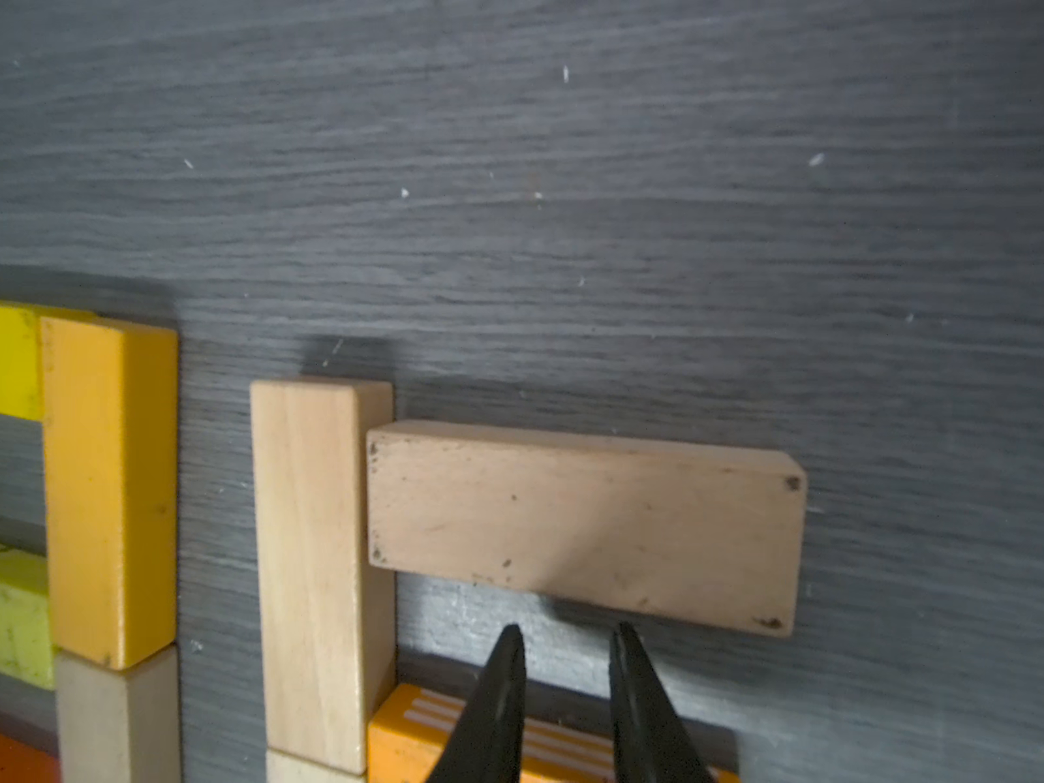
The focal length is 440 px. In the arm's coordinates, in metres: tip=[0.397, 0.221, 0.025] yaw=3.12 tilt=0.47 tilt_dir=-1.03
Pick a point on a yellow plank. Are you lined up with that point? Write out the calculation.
Yellow plank: pixel (109, 363)
Where the gripper would land: (591, 620)
Error right in the image ≈ -0.123 m
Error up in the image ≈ 0.055 m
Image right, in the arm's axes = (cos(yaw), sin(yaw)) = (cos(3.12), sin(3.12)) = (-1.000, 0.022)
Image up, in the arm's axes = (-sin(yaw), cos(yaw)) = (-0.022, -1.000)
Move = error right × image right + error up × image up = -0.123 × (-1.000, 0.022) + 0.055 × (-0.022, -1.000) = (0.122, -0.058) m
Target = tip + move = (0.397, 0.221) + (0.122, -0.058) = (0.519, 0.163) m
Distance to move = √(0.122² + (-0.058)²) = 0.135 m
Lined up (within 0.02 m)? 0.135 ≥ 0.02, so no
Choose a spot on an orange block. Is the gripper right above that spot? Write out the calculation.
Orange block: pixel (413, 721)
Where the gripper would land: (591, 620)
Error right in the image ≈ -0.041 m
Error up in the image ≈ -0.025 m
Image right, in the arm's axes = (cos(yaw), sin(yaw)) = (cos(3.12), sin(3.12)) = (-1.000, 0.022)
Image up, in the arm's axes = (-sin(yaw), cos(yaw)) = (-0.022, -1.000)
Move = error right × image right + error up × image up = -0.041 × (-1.000, 0.022) + (-0.025) × (-0.022, -1.000) = (0.042, 0.024) m
Target = tip + move = (0.397, 0.221) + (0.042, 0.024) = (0.439, 0.245) m
Distance to move = √(0.042² + 0.024²) = 0.048 m
Lined up (within 0.02 m)? 0.048 ≥ 0.02, so no
